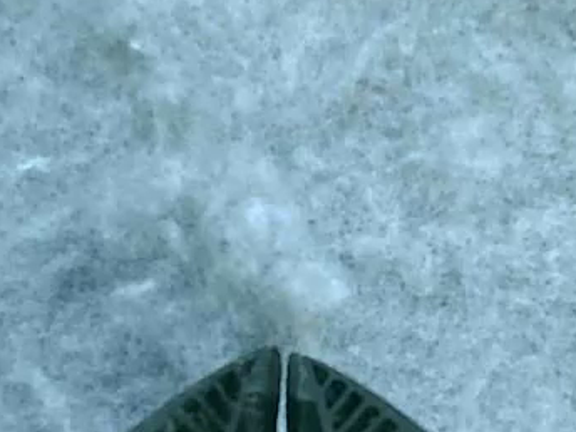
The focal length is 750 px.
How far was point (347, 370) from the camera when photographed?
0.436ft

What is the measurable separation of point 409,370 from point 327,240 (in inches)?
1.09

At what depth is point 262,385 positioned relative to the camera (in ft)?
0.36

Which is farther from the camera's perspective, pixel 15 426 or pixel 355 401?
pixel 15 426

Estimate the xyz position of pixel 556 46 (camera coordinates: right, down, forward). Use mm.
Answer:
(51, -32, 141)

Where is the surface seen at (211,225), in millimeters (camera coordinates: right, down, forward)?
(-14, 2, 137)

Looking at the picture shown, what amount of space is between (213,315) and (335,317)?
2.2cm

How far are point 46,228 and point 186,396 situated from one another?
0.155 ft

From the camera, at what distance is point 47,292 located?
137 millimetres

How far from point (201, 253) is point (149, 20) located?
45mm

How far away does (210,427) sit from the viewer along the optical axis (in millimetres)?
106

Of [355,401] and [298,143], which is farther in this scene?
[298,143]

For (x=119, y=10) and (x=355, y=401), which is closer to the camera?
(x=355, y=401)

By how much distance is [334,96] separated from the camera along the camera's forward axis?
141mm

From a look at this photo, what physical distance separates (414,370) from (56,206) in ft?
0.23

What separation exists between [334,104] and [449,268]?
0.122 ft

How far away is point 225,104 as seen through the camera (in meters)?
0.14

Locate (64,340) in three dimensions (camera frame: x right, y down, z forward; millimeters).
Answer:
(-39, 22, 135)

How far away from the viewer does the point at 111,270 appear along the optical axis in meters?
0.14

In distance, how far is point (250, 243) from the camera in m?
0.14

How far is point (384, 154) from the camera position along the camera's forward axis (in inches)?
5.47
